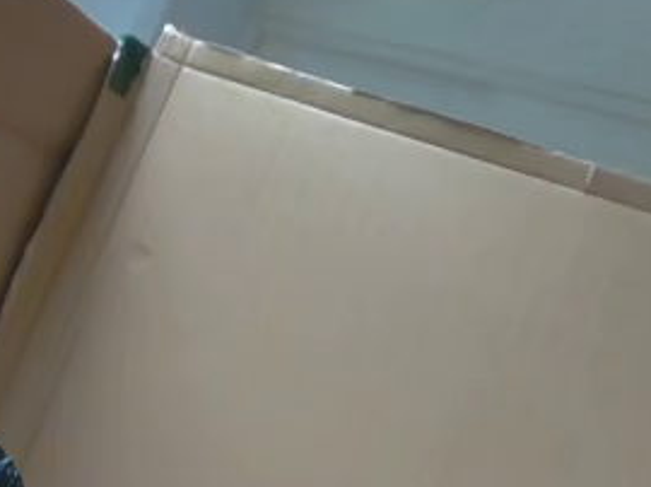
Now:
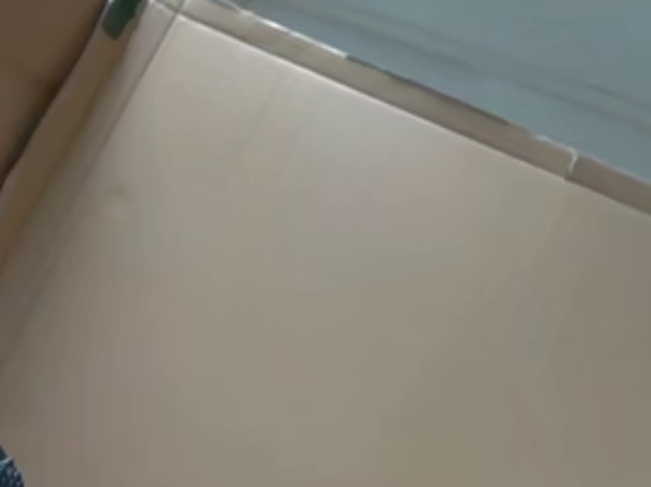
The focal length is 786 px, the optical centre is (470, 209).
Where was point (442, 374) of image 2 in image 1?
[477, 403]
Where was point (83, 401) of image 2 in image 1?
[121, 460]
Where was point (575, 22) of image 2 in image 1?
[586, 30]
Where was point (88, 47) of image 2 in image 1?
[96, 108]
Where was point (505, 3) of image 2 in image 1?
[514, 18]
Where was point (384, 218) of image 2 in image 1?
[404, 249]
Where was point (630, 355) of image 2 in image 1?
out of view
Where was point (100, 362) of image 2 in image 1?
[134, 420]
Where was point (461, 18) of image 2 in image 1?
[472, 37]
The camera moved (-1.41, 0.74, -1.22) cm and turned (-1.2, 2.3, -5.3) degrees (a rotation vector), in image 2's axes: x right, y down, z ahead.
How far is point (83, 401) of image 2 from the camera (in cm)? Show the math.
In image 1: (121, 460)
Lens distortion: small
Corrected for the turn = (121, 460) rotated by (1.2, -2.3, 5.3) degrees = (63, 412)
Parallax in x = 63 − 83 = -20 px
Pixels from centre = 63 − 470 = -407 px
Depth = (focal length × move right − pixels from centre × move ahead) ÷ parallax = (786 × (-1.41) − (-407) × (-1.22)) ÷ (-20) = (-1108.26 − 496.54) ÷ (-20) = -1604.8 ÷ (-20) = 80.2 cm
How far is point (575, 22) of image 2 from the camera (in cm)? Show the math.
In image 1: (586, 30)
Lens distortion: small
Corrected for the turn = (586, 30) rotated by (1.2, -2.3, 5.3) degrees = (571, 24)
Parallax in x = 571 − 575 = -4 px, too small to triangulate
Depth by eye ≈ 278.2 cm
